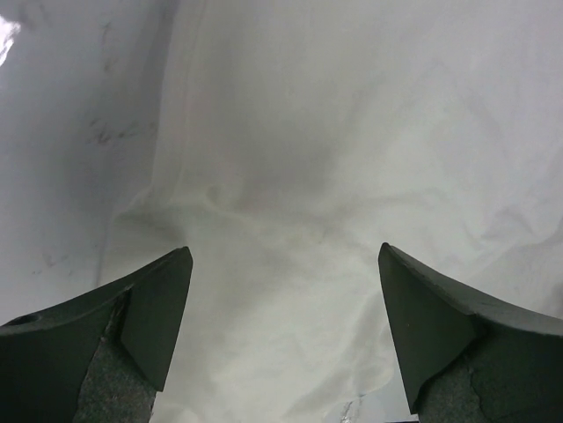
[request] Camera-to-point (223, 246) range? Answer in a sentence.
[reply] I'd estimate 168 mm.
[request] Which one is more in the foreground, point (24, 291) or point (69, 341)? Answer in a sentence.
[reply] That's point (69, 341).
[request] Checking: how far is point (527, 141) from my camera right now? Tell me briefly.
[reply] Estimated at 258 mm.
